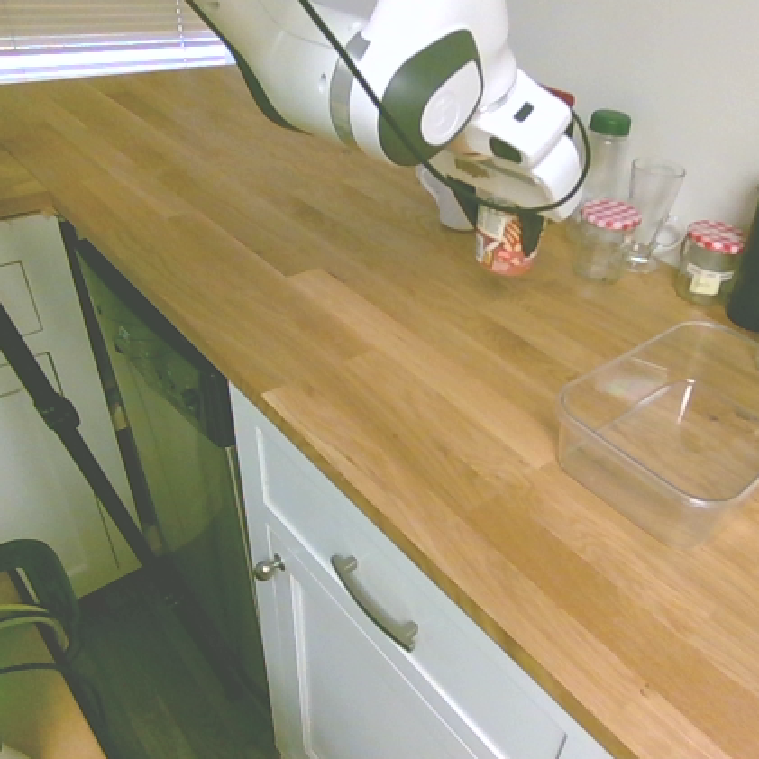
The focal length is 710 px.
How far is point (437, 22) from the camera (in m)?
0.496
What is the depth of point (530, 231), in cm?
73.7
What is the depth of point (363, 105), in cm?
49.8
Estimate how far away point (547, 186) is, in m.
0.629
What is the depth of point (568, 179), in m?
0.635
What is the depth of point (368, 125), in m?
0.505
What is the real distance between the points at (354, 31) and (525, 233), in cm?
29.4
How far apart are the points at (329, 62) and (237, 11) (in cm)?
6.7
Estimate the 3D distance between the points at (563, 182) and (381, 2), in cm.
21.8
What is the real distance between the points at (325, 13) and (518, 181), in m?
0.221
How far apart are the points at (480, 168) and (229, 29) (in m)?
0.264
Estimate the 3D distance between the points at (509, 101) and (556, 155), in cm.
6.0
